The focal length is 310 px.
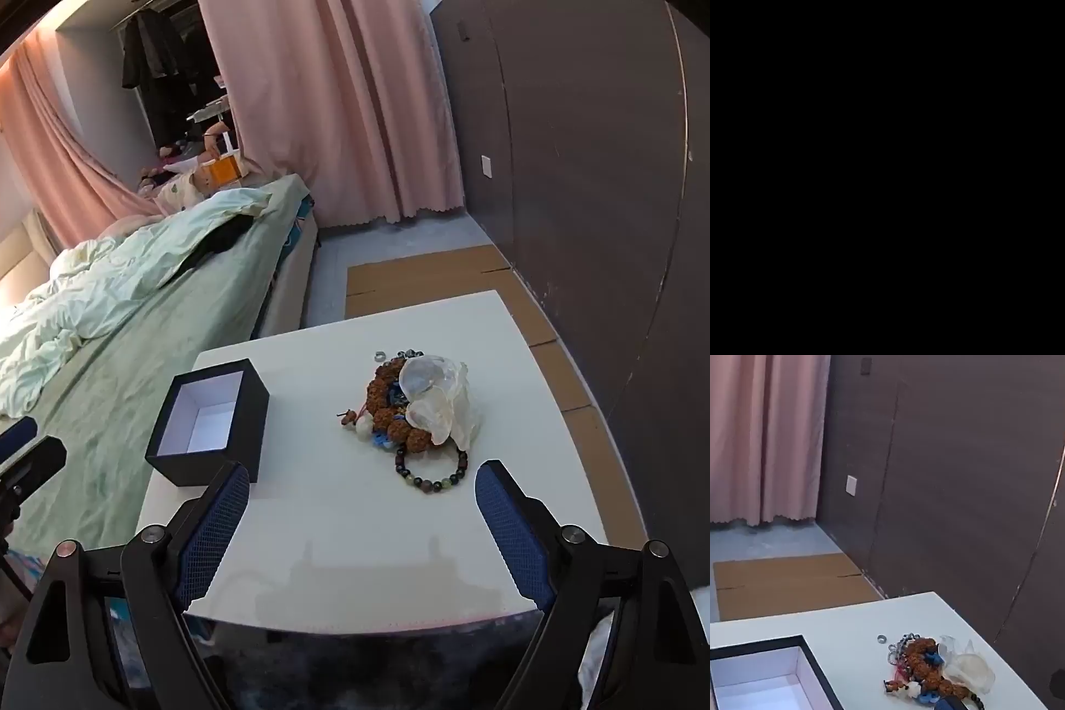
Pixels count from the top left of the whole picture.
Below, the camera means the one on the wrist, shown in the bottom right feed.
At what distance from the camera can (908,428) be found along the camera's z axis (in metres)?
1.193

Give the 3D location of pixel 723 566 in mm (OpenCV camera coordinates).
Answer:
(-753, 139, 1315)

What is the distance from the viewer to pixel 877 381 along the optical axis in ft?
4.386

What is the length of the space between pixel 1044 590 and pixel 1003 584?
0.460 feet

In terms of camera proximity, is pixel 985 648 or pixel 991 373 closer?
pixel 985 648

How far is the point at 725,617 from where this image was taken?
1002mm

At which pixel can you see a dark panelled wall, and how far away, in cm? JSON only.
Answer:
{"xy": [1002, 481], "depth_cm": 85.4}

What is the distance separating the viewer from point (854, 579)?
144.1 centimetres

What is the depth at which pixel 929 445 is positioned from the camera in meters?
1.105

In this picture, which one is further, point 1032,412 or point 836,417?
point 836,417

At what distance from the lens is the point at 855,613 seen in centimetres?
46.2

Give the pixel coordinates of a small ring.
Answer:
(882, 638)

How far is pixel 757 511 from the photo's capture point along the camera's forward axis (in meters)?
1.652

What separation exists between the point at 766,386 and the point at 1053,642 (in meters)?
1.660

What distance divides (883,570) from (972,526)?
537 millimetres

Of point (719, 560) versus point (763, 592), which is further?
point (719, 560)

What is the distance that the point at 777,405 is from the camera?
4.993 ft

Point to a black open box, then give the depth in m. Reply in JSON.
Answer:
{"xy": [778, 706], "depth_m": 0.271}

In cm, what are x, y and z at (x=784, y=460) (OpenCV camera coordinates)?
(-55.4, -42.2, 168.6)

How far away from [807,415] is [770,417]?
21.3 centimetres
